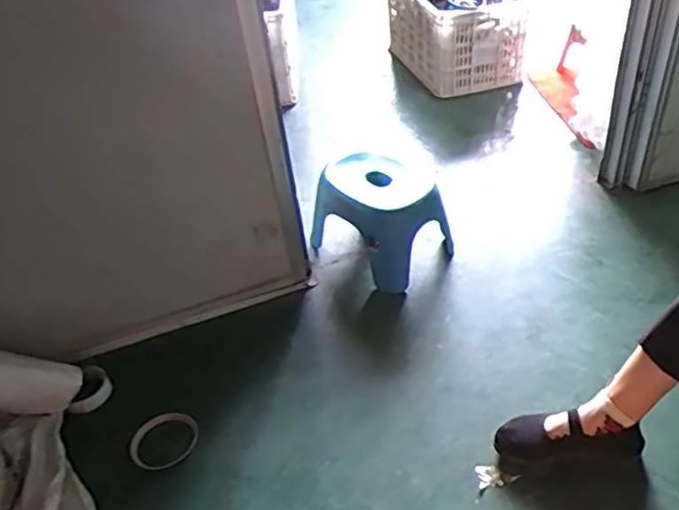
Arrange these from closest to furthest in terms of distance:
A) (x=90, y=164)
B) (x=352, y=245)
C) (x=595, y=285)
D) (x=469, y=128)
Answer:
(x=90, y=164) < (x=595, y=285) < (x=352, y=245) < (x=469, y=128)

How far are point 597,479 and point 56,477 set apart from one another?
871 millimetres

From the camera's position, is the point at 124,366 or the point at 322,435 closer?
the point at 322,435

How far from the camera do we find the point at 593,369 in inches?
43.45

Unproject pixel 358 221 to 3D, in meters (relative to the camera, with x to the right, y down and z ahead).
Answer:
(0.042, -0.067, 1.266)

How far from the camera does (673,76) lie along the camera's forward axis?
1.237 metres

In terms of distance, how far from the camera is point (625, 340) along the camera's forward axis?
113.2cm

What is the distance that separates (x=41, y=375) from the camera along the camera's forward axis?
1.130 metres

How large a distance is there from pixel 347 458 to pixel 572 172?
35.48 inches

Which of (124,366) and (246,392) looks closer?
(246,392)

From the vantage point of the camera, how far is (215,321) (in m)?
1.301

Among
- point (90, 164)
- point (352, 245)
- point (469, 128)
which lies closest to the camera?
point (90, 164)

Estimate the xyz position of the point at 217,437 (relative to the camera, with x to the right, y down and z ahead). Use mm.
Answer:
(-204, 316, 1147)

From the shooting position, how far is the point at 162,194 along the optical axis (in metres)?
1.098

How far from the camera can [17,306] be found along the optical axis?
1.301m

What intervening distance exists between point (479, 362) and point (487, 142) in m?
0.688

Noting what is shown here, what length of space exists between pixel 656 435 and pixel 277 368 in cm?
67.9

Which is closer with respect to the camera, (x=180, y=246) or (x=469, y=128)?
(x=180, y=246)

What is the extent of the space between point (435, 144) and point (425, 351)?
63.4 cm

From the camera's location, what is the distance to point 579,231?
1372 mm

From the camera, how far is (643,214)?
4.500 feet

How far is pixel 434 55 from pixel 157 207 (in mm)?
869

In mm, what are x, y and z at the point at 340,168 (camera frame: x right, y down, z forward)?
(6, -171, 1267)
